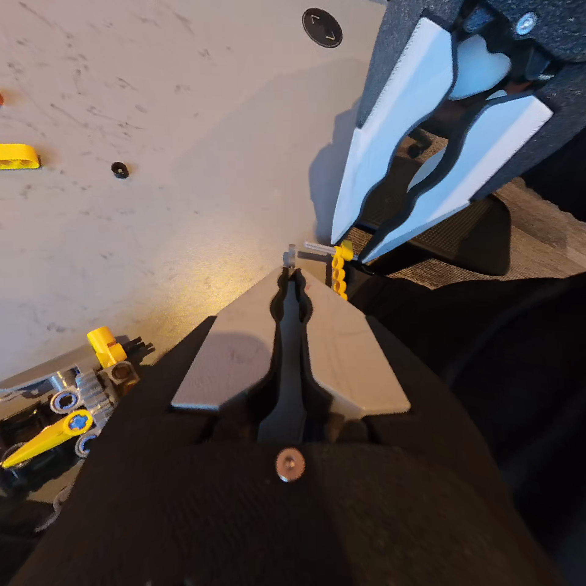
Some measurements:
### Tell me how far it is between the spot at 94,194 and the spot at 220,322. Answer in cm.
10.9 centimetres

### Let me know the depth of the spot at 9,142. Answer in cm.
12.3 centimetres

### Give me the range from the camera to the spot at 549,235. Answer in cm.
135.5 centimetres

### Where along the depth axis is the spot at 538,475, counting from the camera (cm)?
11.6 centimetres

